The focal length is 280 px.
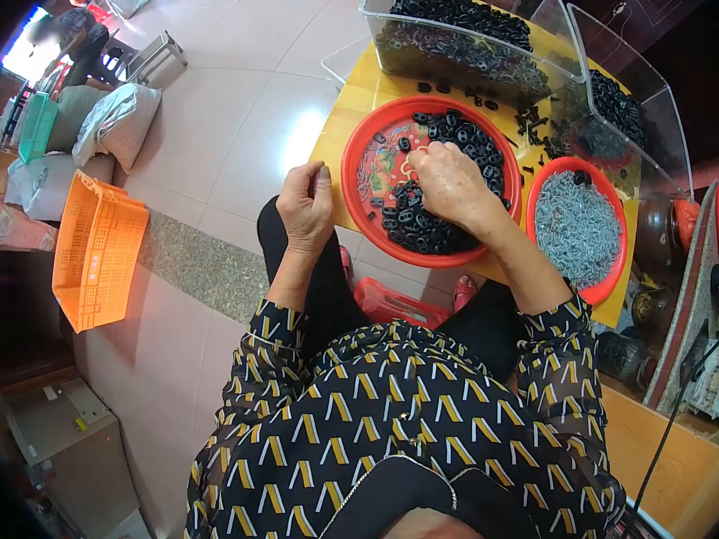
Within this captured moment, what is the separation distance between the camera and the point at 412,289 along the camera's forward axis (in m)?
0.881

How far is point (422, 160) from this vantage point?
0.271m

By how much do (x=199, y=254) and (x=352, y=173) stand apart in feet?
2.812

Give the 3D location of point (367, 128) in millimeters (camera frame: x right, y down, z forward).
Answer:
(8, -191, 342)

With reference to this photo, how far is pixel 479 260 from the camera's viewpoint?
33.6 centimetres

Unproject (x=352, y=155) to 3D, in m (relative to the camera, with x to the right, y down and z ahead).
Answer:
(-0.010, -0.150, 0.342)

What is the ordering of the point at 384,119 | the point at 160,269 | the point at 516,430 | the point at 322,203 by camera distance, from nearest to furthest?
the point at 516,430
the point at 322,203
the point at 384,119
the point at 160,269

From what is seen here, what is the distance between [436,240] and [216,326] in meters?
0.906

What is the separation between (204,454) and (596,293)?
56.1cm

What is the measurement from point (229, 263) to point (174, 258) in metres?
0.305

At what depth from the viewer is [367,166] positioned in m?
0.361

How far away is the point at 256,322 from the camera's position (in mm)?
327

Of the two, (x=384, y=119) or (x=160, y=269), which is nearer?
(x=384, y=119)

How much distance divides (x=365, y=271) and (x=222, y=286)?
523 millimetres

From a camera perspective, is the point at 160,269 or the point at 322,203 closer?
the point at 322,203

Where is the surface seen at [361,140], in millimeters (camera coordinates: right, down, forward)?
(1, -174, 344)

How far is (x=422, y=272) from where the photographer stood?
895 millimetres

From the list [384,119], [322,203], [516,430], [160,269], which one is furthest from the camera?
[160,269]

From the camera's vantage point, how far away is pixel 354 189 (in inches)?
13.88

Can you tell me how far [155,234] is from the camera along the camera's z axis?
99.0 centimetres

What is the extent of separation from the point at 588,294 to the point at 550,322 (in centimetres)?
18.2

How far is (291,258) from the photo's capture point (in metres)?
0.337
